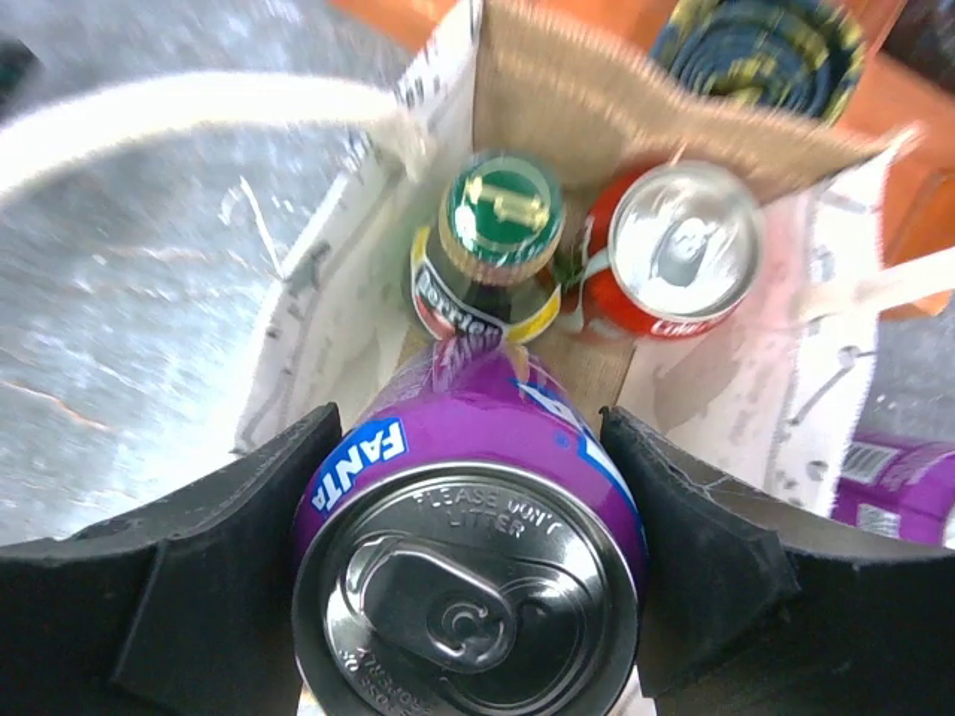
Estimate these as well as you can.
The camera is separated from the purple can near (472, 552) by 8.6 cm.
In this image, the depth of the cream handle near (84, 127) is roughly 11.5 cm.
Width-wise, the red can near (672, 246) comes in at 6.1 cm.
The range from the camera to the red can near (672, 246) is 19.3 cm.
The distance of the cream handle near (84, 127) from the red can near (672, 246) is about 16.4 cm.
